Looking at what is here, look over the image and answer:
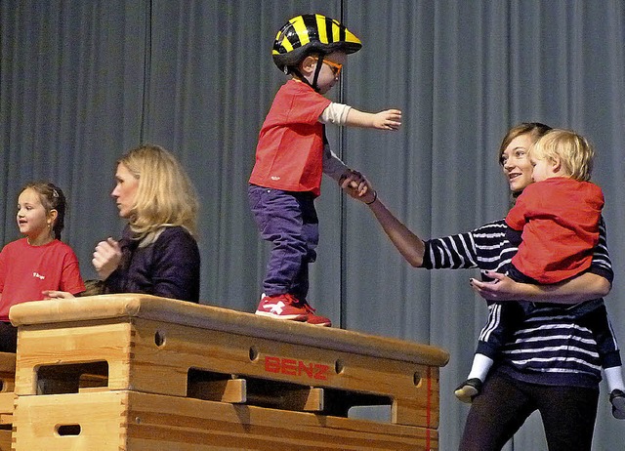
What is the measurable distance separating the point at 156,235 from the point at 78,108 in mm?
5144

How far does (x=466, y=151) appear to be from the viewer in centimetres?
729

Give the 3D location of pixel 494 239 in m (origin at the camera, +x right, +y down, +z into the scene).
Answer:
(0.50, 0.04, 4.89)

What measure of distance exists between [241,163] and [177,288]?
4042mm

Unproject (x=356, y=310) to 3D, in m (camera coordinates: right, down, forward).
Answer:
(0.19, 0.37, 7.66)

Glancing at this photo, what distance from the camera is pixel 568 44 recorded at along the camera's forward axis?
6951 millimetres

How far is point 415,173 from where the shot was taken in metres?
7.50

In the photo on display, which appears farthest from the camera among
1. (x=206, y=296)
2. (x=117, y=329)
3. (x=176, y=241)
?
(x=206, y=296)

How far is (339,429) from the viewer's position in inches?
176

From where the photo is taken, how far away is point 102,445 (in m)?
3.64

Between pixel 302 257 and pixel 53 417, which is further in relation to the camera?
pixel 302 257

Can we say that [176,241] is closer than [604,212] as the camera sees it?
Yes

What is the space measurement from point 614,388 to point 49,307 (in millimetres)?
1475

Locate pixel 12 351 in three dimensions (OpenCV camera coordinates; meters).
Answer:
(-1.01, 0.42, 5.97)

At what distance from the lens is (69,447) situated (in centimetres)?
370

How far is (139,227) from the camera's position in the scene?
15.3 feet

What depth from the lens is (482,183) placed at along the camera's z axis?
718 centimetres

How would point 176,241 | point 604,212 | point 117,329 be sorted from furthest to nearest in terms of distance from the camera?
point 604,212, point 176,241, point 117,329

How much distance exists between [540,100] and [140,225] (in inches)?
107

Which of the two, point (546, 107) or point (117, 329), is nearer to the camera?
point (117, 329)

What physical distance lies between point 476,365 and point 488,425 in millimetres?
235

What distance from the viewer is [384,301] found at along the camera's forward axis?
24.8 feet

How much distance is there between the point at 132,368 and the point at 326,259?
4.21m
